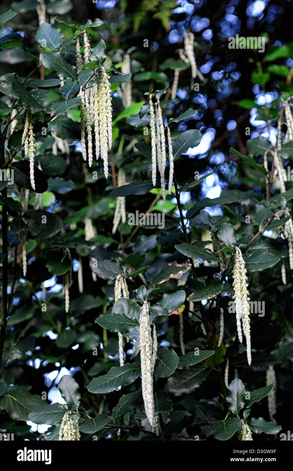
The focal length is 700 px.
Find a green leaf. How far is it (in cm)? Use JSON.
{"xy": [114, 379], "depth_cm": 90.9}
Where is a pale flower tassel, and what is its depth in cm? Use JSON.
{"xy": [146, 361], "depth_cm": 82.6}
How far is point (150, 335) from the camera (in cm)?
85.0
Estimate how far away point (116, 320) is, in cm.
89.7
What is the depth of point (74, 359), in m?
1.29
